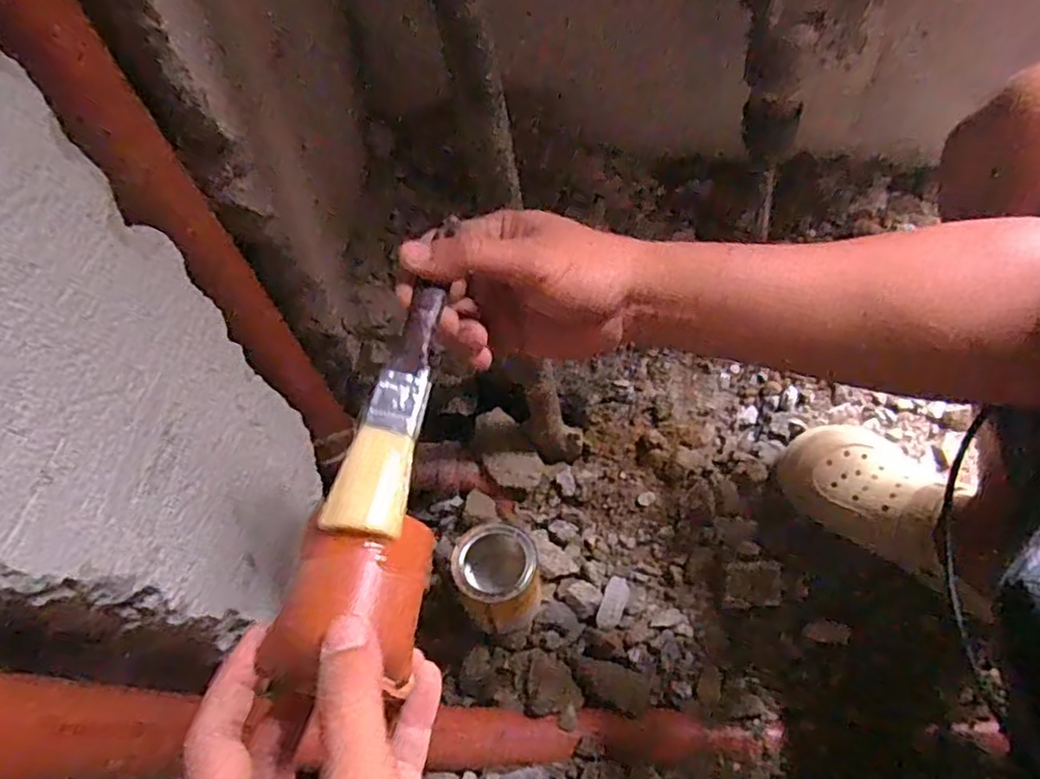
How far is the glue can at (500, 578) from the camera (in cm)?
68.1
